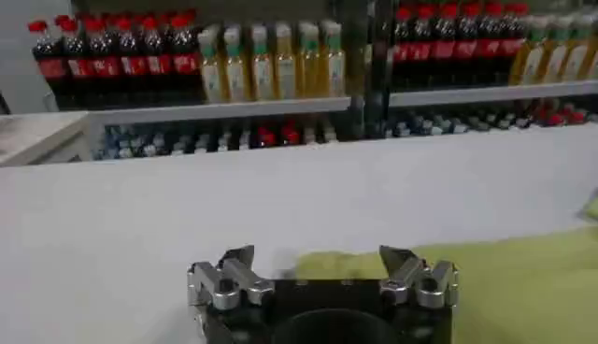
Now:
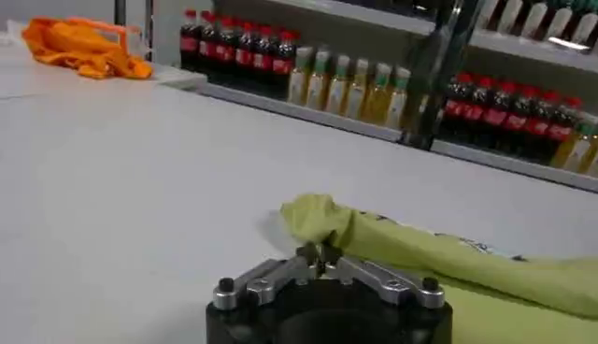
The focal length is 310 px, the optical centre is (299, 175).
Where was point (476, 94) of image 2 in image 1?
[419, 30]
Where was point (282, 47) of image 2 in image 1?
[179, 38]
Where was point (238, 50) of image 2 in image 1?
[123, 58]
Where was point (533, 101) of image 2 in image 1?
[478, 20]
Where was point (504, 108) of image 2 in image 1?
[451, 37]
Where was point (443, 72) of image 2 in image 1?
[379, 13]
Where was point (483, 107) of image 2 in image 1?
[430, 43]
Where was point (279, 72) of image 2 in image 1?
[186, 71]
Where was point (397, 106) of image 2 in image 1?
[337, 69]
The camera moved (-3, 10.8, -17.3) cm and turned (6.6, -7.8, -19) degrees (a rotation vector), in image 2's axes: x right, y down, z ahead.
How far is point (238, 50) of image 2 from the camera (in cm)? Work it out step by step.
Same point in image 1: (123, 58)
Lens distortion: small
With the camera's turn undone = (123, 58) rotated by (-6.6, 7.8, 19) degrees = (217, 63)
Parallax in x = 217 - 238 = -21 px
Pixels from centre = 217 - 299 = -82 px
Depth = (focal length * move right - pixels from centre * move ahead) / parallax = (310 * (-3) - (-82) * (-17.3)) / (-21) = (-930 - 1418.6) / (-21) = -2348.6 / (-21) = 111.8 cm
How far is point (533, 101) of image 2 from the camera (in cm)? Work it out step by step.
Same point in image 1: (478, 20)
Lens distortion: small
With the camera's turn undone = (478, 20) rotated by (-6.6, 7.8, 19) degrees = (569, 125)
Parallax in x = 569 - 533 = 36 px
Pixels from centre = 569 - 299 = 270 px
Depth = (focal length * move right - pixels from centre * move ahead) / parallax = (310 * (-3) - 270 * (-17.3)) / 36 = (-930 - (-4671)) / 36 = 3741 / 36 = 103.9 cm
